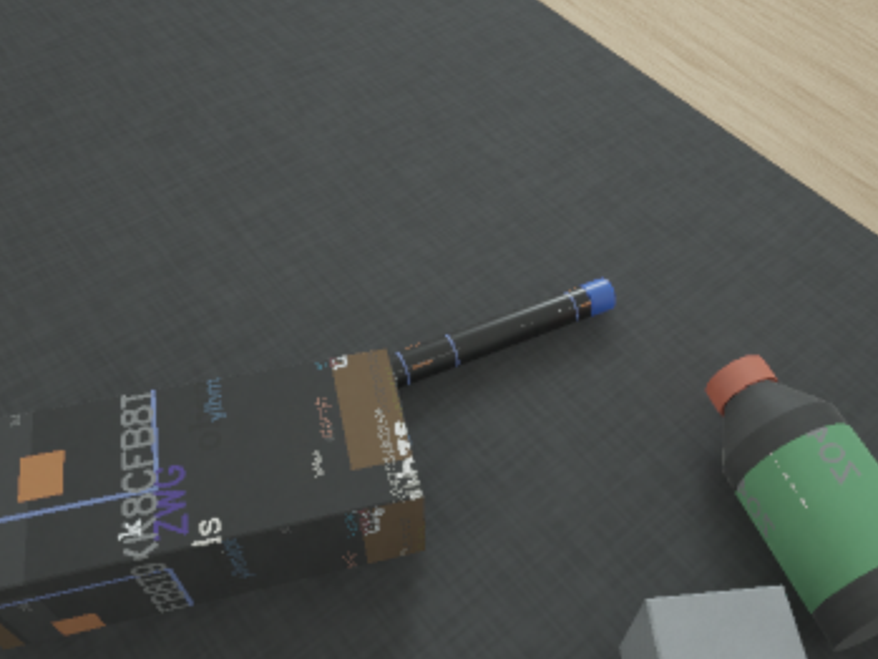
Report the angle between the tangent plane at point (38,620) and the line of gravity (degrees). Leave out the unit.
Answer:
0
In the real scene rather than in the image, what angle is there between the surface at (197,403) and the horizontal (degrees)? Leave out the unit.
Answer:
0
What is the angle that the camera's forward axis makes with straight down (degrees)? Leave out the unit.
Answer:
38
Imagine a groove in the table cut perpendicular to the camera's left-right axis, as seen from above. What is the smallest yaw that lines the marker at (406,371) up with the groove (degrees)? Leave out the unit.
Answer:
65
